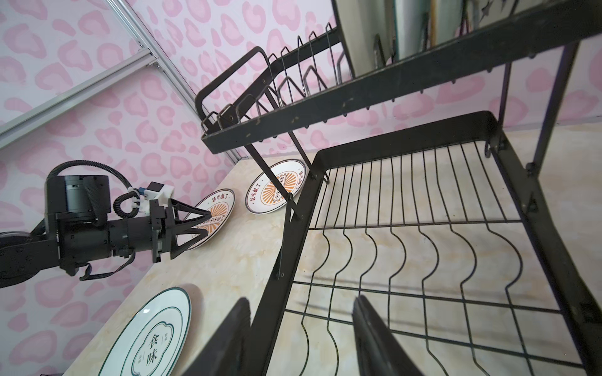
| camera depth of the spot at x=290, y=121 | 0.16 m |
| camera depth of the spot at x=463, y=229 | 0.27 m |
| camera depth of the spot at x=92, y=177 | 0.31 m |
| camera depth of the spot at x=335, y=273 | 0.32 m |
